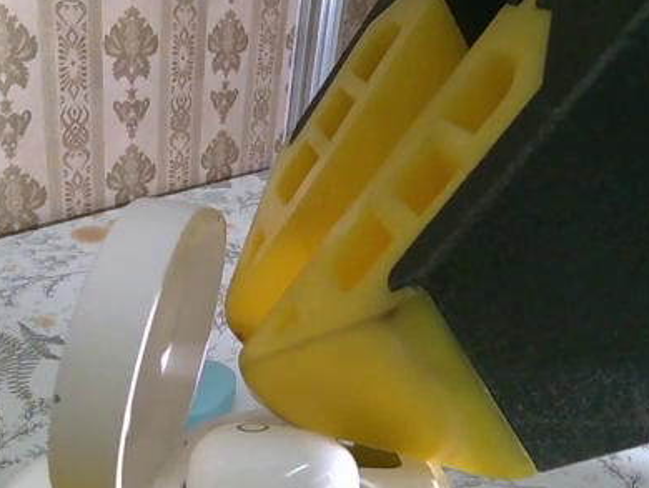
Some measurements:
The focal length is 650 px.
What's the distance to the point at (551, 487) from the camera position? Give it in cm. Return JSON.
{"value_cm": 37.5}

Is the point at (35, 380) less than 27 cm away from where the picture was taken? Return JSON.
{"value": false}

Compared to the point at (406, 453), how much farther from the lens is the point at (559, 485)? Give it in cm. Return JSON.
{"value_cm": 29.1}

How much distance lies between the point at (559, 485) and the point at (426, 134), point to point? Give it in cm. Return JSON.
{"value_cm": 35.8}

